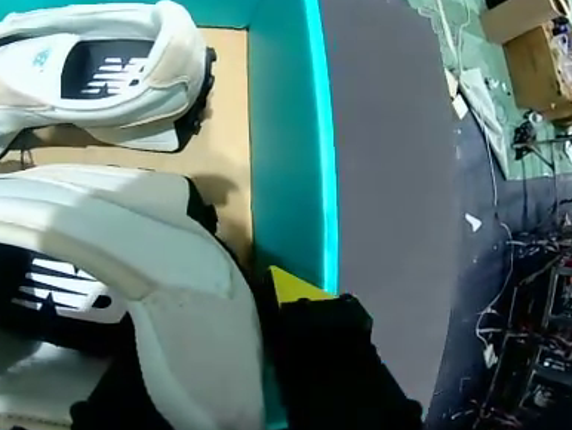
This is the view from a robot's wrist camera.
<question>Which is nearer to us in this shot, the point at (34, 76) or the point at (357, 194)?</question>
<answer>point at (34, 76)</answer>
<question>Compare the point at (260, 134) with the point at (439, 138): which one is closer to the camera?</question>
<answer>point at (260, 134)</answer>
<question>Quick one: depth of the point at (466, 205) (centimetres)? Leave out the unit.</question>
<answer>148.1</answer>
<question>Assess if the point at (369, 86) is at a larger distance from the camera than the point at (166, 5).</question>
<answer>yes</answer>
<question>How far apart, point to point, are the point at (439, 138) and the point at (357, 194) (centimetres)? Leave out the unit.</question>
<answer>14.7</answer>
